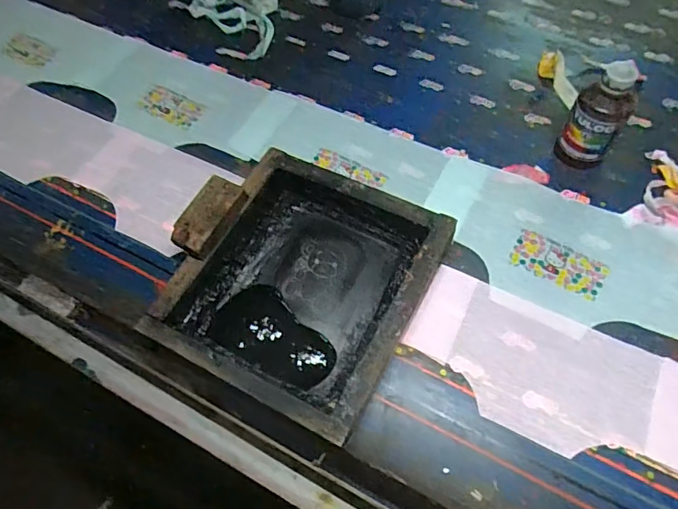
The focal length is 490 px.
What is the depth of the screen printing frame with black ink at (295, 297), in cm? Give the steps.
Opposite edges: (178, 218), (400, 336)
Physical size ≈ 27.0 cm
Size in pixels = √((400 − 178)² + (336 − 218)²) = 251 px
Distance from the camera = focal length × physical size ÷ size in pixels = 490 × 27.0 ÷ 251 = 52.7 cm
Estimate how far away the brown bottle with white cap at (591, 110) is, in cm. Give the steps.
Opposite edges: (561, 54), (561, 160)
Physical size ≈ 12.2 cm
Size in pixels = 160 − 54 = 106 px
Distance from the camera = focal length × physical size ÷ size in pixels = 490 × 12.2 ÷ 106 = 56.4 cm
